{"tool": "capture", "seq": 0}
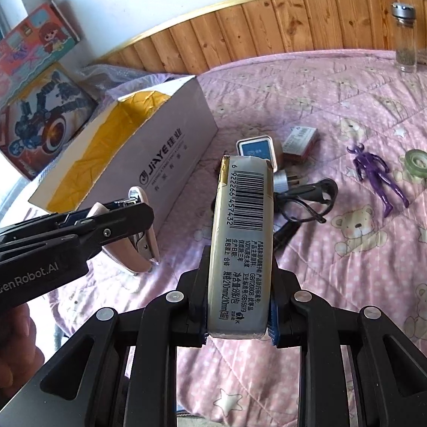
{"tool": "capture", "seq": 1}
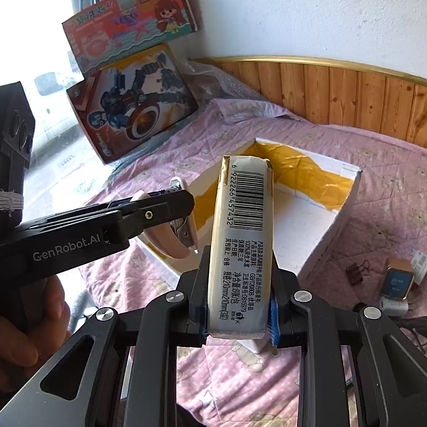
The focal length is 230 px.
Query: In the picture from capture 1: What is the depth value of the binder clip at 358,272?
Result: 314 mm.
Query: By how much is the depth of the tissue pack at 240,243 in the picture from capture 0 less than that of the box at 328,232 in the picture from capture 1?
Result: 173 mm.
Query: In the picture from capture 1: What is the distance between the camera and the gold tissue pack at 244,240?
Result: 89 mm.
